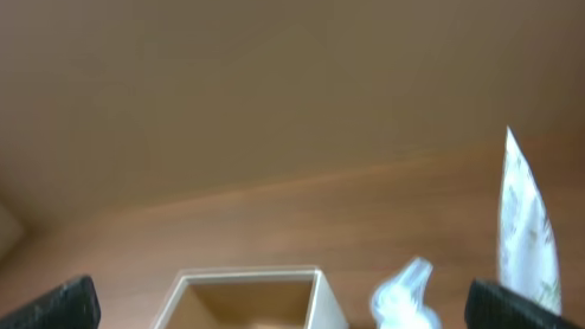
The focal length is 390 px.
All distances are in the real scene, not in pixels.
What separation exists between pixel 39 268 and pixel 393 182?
77.2 cm

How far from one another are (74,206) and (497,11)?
0.966 meters

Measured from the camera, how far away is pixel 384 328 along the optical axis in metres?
0.292

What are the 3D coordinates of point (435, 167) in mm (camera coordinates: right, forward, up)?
(231, 623, -5)

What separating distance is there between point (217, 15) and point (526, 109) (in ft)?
1.611

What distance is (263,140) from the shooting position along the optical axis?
70.8cm

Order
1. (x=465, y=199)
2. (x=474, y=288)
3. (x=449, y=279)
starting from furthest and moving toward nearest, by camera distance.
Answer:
(x=465, y=199) > (x=449, y=279) > (x=474, y=288)

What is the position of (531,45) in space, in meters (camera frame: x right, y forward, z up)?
(0.328, 0.521, 0.164)

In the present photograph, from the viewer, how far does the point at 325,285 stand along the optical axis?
405 mm

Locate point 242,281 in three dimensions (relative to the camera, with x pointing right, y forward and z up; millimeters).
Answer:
(-59, 452, -136)

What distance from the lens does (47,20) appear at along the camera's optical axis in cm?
64.3

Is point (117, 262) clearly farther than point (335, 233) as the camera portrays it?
Yes

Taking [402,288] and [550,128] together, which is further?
[550,128]

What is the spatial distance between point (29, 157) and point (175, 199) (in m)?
0.353

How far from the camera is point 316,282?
1.309 feet

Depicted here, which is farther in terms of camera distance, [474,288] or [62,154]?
[62,154]

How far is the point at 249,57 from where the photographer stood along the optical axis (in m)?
0.613

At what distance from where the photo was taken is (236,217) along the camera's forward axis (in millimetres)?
718

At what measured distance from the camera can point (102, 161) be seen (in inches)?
32.35

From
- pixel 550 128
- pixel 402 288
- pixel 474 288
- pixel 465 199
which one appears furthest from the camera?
pixel 550 128

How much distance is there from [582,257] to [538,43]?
28.6 centimetres

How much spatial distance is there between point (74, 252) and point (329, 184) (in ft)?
1.921

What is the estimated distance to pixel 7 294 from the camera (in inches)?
31.55
